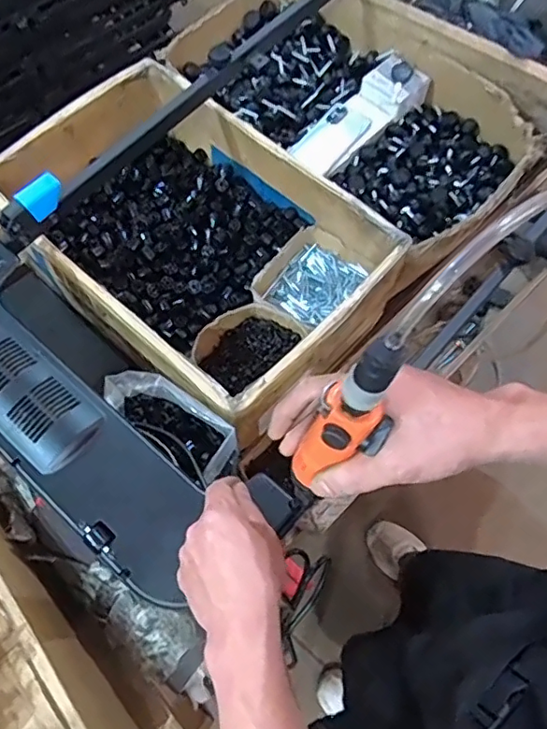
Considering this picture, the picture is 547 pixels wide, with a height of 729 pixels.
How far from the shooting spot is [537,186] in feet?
3.638

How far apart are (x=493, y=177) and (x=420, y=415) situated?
0.719 metres

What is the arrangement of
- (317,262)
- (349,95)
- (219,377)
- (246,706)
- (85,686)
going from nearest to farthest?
(246,706)
(85,686)
(219,377)
(317,262)
(349,95)

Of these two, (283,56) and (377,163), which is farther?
(283,56)

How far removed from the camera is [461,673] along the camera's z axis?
53.2 cm

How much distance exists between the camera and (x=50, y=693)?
1.552ft

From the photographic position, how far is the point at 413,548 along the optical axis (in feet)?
4.604

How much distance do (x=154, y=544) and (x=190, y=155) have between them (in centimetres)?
69.5

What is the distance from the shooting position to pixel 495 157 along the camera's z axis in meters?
0.991

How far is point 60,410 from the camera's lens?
593 millimetres

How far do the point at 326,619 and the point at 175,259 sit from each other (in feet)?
3.147

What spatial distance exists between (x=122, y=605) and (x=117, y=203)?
64.3cm

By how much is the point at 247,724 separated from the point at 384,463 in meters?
0.202

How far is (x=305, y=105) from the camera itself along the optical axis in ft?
3.587

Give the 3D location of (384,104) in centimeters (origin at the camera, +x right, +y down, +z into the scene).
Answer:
(18.9, -44.7, 102.6)

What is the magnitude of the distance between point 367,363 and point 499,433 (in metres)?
0.124

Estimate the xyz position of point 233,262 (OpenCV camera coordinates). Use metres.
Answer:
(-0.066, -0.162, 0.919)

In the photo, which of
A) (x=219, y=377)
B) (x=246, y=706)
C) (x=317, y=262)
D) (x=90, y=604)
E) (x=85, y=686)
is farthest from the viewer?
(x=317, y=262)

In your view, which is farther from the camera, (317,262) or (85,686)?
(317,262)

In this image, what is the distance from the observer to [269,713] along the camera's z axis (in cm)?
37.6

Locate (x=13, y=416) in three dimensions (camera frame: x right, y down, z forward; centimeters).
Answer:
(-27.5, 5.5, 58.7)

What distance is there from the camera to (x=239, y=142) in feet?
2.931

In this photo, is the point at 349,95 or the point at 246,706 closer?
the point at 246,706
